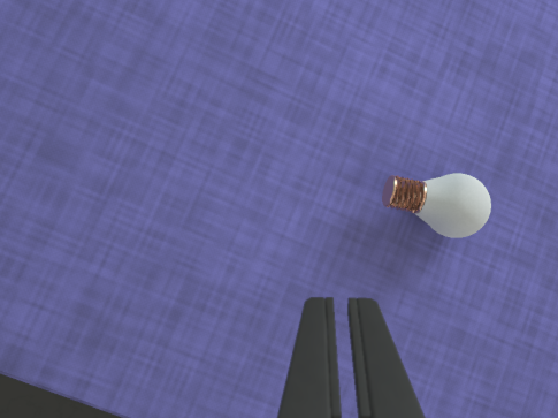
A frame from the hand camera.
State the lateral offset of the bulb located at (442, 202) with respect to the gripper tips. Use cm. right by 5.6 cm
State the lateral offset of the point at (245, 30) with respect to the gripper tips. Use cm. left by 4.2 cm
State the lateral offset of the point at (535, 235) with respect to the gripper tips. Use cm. right by 12.1 cm
